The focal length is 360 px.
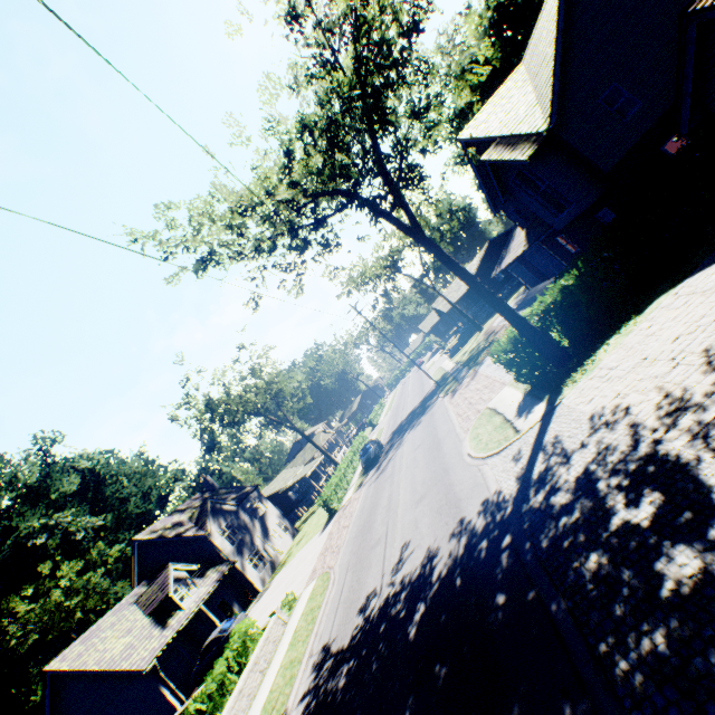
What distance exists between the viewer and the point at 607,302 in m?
13.4

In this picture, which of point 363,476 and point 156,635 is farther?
point 363,476

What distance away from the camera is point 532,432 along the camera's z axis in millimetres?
11359

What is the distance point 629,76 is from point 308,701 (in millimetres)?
27042

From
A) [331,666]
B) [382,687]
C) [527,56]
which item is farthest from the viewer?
[527,56]

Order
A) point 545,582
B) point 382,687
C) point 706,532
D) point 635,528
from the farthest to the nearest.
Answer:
point 382,687
point 545,582
point 635,528
point 706,532

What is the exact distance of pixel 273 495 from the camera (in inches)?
2108

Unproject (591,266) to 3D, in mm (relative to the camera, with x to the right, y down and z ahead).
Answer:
(8854, -3444, 13523)

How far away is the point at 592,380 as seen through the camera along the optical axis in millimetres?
10859

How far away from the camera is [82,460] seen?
56.9 m

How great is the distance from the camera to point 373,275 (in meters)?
43.4

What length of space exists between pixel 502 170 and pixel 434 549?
19682 millimetres

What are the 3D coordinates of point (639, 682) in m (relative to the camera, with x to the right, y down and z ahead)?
(3.36, 3.86, 4.25)

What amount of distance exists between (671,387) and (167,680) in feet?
94.4

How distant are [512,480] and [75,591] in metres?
55.5

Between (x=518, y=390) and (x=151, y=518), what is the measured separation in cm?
7048

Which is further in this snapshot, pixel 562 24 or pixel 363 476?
pixel 363 476

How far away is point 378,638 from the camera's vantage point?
32.1ft

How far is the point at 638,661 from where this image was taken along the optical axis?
4.41 metres

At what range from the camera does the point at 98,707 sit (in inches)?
851

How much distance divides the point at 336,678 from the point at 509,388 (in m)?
12.6

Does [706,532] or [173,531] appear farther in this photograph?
[173,531]

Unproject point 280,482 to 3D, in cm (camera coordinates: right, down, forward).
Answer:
(-1237, 2013, 5778)
